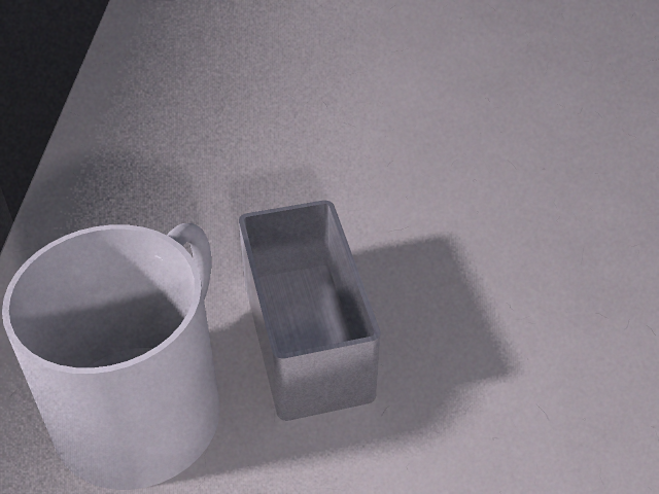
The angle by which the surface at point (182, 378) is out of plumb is 0 deg.
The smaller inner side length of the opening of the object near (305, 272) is 49mm.
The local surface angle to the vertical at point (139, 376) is 0 deg.
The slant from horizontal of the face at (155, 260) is 90 deg.
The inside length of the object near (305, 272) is 99mm.
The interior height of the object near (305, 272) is 52mm.
